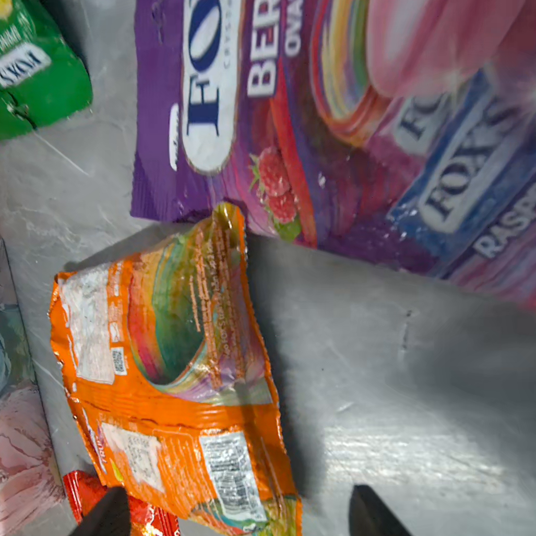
Q1. How far forward until the jaws are level with the orange packet at <176, 390>? Measure in centimetres. Reply in plain English.
A1. 4.5 cm ahead.

Q2. Would you say the orange packet at <176, 390> is left or right of the gripper? Reply in plain English.
A2. Left, I think.

